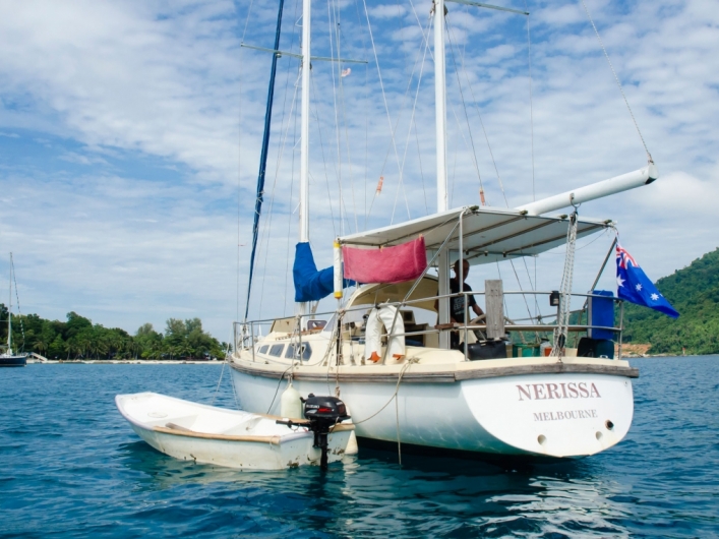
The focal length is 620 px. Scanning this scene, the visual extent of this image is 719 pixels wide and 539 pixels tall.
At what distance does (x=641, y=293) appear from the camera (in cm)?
911

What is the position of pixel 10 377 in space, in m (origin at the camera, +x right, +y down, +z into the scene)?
(-27.85, 8.65, 49.96)

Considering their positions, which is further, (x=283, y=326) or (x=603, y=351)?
(x=283, y=326)

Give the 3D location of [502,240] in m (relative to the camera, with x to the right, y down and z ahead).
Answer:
(2.62, -0.53, 11.32)

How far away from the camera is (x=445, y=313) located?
10773 millimetres

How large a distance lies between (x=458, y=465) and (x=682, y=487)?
9.95ft

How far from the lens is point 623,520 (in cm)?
670

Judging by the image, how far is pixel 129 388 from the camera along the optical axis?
3473 cm

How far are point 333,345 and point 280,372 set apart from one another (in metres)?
1.54

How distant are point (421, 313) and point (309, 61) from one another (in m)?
9.57

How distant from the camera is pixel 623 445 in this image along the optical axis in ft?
38.8

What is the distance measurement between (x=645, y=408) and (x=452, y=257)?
37.2 ft

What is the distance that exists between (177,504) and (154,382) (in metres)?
36.8

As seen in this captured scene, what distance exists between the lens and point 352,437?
9798 millimetres

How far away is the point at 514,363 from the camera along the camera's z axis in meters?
8.05

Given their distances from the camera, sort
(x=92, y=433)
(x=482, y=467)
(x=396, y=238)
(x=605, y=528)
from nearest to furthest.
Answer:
(x=605, y=528) → (x=482, y=467) → (x=396, y=238) → (x=92, y=433)

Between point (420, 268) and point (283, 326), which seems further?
point (283, 326)

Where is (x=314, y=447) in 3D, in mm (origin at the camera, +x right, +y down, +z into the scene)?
(-678, 2712, 9453)

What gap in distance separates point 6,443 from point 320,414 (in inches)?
311

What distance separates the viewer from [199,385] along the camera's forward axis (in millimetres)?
39329

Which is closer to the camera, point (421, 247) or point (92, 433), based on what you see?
point (421, 247)

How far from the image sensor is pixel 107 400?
25487 millimetres

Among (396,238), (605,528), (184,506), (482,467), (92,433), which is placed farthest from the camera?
(92,433)
